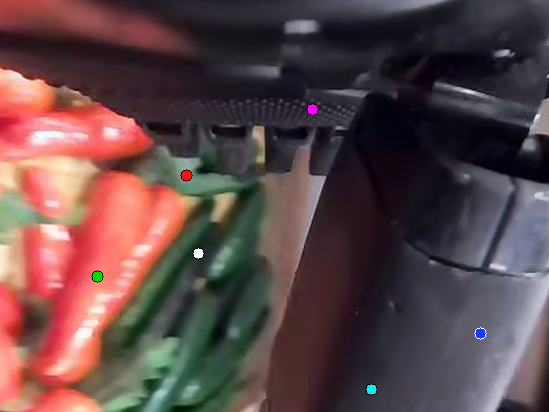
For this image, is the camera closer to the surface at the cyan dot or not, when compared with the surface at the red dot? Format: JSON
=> {"result": true}
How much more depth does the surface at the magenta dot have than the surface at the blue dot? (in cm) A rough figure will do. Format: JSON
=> {"result_cm": 2}
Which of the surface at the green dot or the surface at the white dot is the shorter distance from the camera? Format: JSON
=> {"result": "surface at the green dot"}
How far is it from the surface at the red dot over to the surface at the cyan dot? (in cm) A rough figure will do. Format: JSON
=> {"result_cm": 34}
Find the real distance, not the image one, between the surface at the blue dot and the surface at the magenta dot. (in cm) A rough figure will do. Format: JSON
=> {"result_cm": 4}
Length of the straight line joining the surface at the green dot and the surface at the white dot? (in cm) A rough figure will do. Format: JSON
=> {"result_cm": 14}
